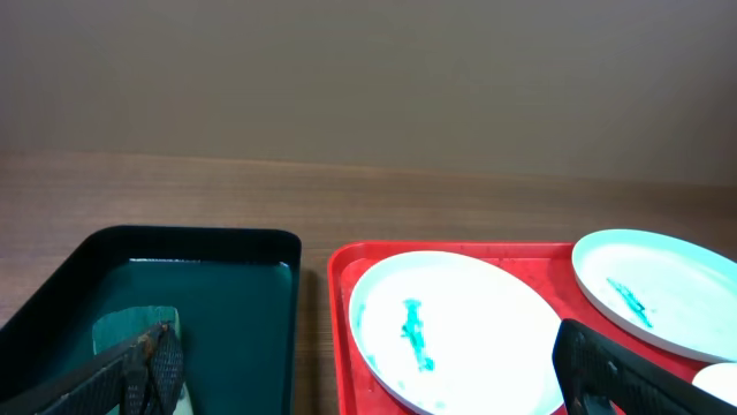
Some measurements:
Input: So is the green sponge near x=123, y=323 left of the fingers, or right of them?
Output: left
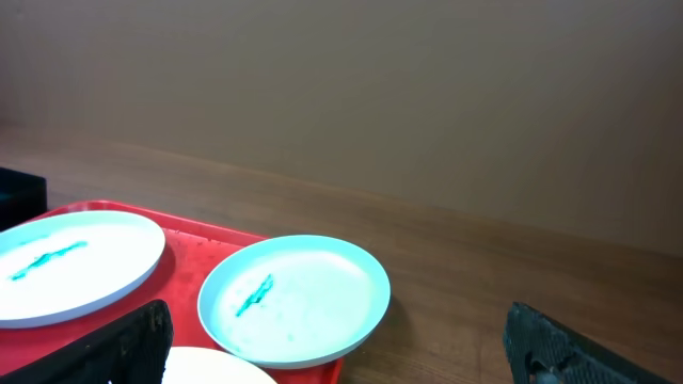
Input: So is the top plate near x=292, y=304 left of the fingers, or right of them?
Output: left
